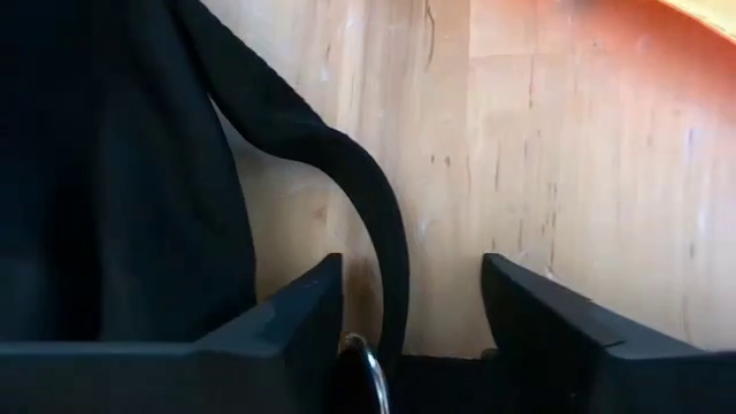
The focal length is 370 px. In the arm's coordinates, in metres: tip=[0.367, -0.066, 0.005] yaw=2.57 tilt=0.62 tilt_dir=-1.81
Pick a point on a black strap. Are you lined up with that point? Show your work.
Black strap: pixel (271, 116)
Spot straight below the gripper: (405, 275)
Error right in the image ~ -0.042 m
Error up in the image ~ 0.052 m
Image right, in the arm's axes = (cos(yaw), sin(yaw)) = (cos(2.57), sin(2.57)) = (-0.841, 0.541)
Image up, in the arm's axes = (-sin(yaw), cos(yaw)) = (-0.541, -0.841)
Move = error right * image right + error up * image up = -0.042 * (-0.841, 0.541) + 0.052 * (-0.541, -0.841) = (0.007, -0.066) m
New position = tip + move = (0.367, -0.066) + (0.007, -0.066) = (0.374, -0.132) m
Length of the move = sqrt(0.007**2 + (-0.066)**2) = 0.066 m
Lined up (within 0.02 m)? 0.066 >= 0.02, so no
